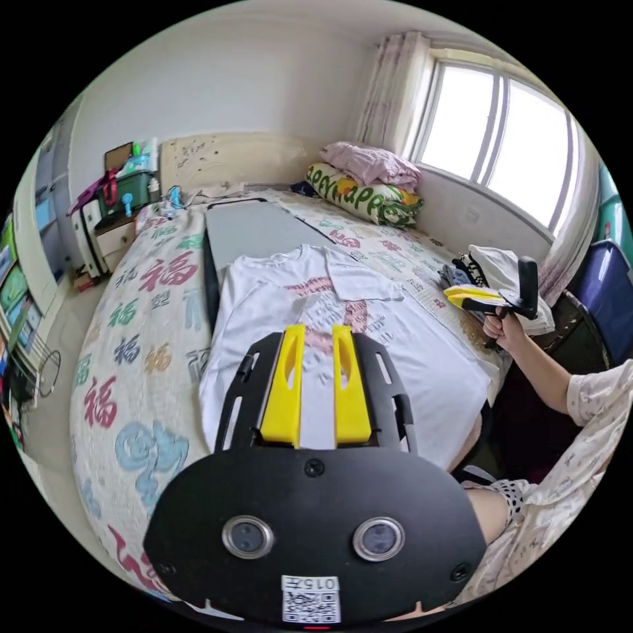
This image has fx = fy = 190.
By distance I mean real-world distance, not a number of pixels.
point-to-point distance the spot at pixel 228,175–the spot at pixel 367,231: 2.2 metres.
the spot at pixel 283,169 distance from viewpoint: 2.3 metres.
nearest to cam (the spot at pixel 241,278|the spot at pixel 228,175): The spot at pixel 241,278.
front-most of the spot at pixel 455,180, the spot at pixel 177,240: The spot at pixel 177,240.
depth to the spot at pixel 367,231: 1.5 metres.
camera range to the spot at pixel 251,208: 1.5 metres.
